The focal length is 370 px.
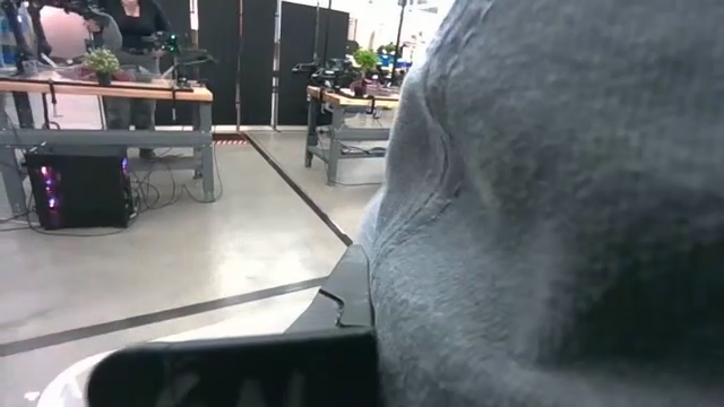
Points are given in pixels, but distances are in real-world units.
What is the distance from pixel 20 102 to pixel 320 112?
2193 mm

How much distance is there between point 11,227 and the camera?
7.016 ft

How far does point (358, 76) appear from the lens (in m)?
3.495

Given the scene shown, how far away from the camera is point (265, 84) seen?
424.5cm

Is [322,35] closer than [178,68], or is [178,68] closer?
[178,68]

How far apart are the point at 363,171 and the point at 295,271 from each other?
1.856 m

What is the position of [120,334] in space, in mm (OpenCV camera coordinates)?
(-1036, 541, 1538)

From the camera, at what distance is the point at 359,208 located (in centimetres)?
303.6

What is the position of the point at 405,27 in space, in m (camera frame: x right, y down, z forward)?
(0.460, -2.010, 4.089)

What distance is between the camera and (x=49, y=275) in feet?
5.965

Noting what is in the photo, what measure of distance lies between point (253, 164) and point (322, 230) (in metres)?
1.487

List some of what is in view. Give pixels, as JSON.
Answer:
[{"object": "grey cloth", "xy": [543, 226]}]

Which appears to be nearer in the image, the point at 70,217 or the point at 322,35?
the point at 70,217

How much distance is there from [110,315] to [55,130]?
4.135 ft

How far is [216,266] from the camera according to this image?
6.778 feet

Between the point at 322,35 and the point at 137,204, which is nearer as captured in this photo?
the point at 137,204

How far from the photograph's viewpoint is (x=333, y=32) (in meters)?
4.083

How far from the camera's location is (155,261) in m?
2.025
